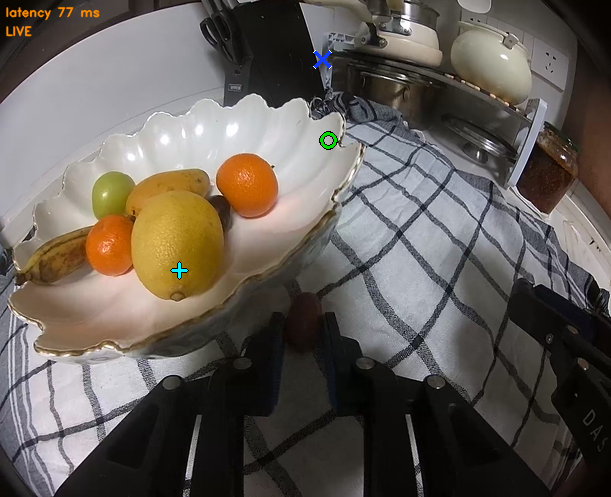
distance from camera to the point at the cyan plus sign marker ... 9.9 centimeters
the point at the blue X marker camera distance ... 33.6 centimeters
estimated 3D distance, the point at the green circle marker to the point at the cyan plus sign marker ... 13.5 centimeters
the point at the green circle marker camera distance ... 15.8 centimeters
